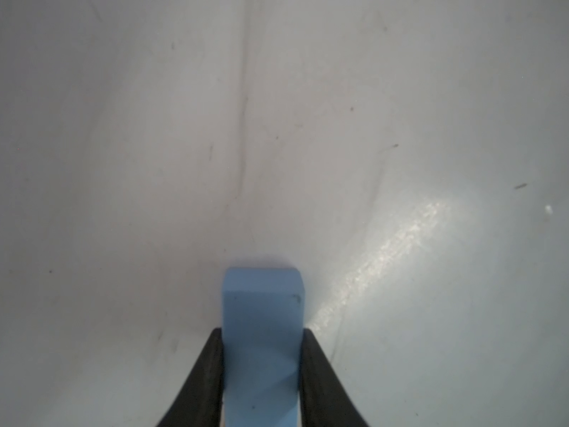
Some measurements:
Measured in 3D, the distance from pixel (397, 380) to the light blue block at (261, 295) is 7.5cm.
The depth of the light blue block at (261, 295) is 8.2cm.
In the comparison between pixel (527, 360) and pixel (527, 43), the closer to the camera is pixel (527, 43).
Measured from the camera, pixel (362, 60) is 7.6cm away.
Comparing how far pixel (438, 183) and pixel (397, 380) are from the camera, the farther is pixel (397, 380).
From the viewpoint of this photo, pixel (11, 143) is 7.3cm away.
